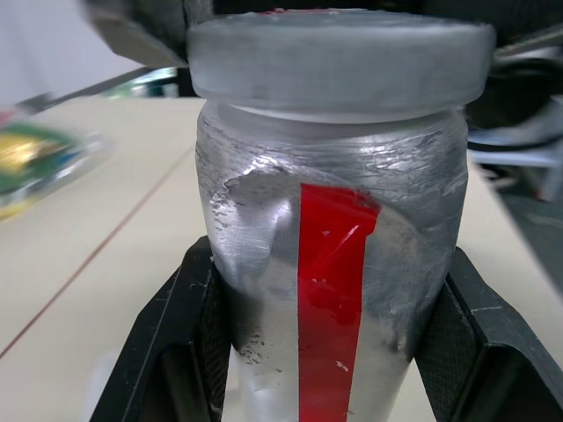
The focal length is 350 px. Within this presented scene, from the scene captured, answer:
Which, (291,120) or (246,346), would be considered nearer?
(291,120)

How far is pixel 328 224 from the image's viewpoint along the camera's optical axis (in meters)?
0.056

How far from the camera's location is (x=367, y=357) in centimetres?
6.8

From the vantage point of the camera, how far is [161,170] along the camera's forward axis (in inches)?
15.42

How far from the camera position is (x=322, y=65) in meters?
0.050

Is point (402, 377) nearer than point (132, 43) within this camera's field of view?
No

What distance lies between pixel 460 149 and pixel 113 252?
0.274 metres

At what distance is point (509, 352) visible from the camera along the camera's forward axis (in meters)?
0.056

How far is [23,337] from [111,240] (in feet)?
0.313

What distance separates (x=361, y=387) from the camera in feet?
0.241

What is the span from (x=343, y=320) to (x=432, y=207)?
0.025 metres

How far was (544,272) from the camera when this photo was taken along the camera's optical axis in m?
0.233

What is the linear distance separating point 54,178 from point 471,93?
405mm

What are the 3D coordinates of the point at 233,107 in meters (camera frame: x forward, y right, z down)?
(0.058, -0.008, -0.017)

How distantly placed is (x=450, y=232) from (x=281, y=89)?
0.039 meters

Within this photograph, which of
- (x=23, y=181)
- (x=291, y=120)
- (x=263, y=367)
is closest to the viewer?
(x=291, y=120)

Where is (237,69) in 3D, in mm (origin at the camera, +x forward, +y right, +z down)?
(53, -7, -21)

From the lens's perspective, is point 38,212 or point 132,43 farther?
point 38,212

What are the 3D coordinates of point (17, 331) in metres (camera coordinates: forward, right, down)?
(0.217, -0.167, 0.077)

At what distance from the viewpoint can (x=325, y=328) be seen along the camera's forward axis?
0.065 metres

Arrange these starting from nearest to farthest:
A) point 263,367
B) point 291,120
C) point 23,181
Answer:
point 291,120
point 263,367
point 23,181

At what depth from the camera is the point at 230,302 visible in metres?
0.072

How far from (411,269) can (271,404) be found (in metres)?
0.048
